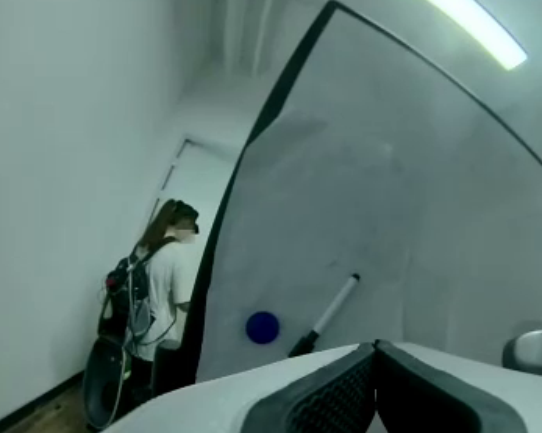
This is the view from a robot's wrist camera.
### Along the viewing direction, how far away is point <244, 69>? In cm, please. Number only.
277.6

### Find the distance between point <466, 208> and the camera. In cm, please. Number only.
29.7

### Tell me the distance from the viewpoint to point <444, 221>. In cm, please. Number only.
28.3

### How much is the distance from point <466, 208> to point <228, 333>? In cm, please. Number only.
38.7

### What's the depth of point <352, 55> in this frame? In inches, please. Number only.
13.1

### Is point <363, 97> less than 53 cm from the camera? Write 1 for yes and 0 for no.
1

